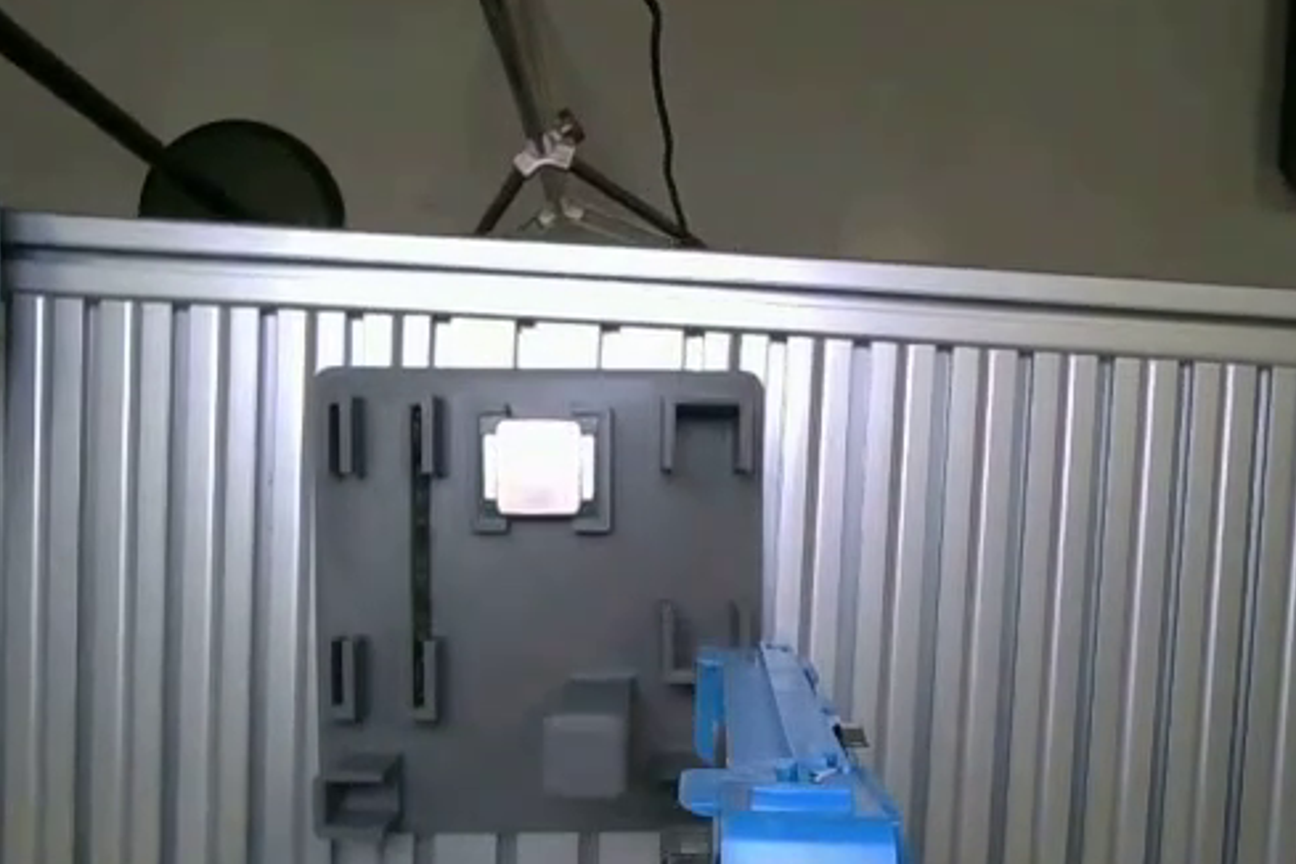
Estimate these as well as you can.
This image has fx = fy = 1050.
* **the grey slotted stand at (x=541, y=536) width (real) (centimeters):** 20.3
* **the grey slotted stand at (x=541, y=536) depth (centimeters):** 48.3
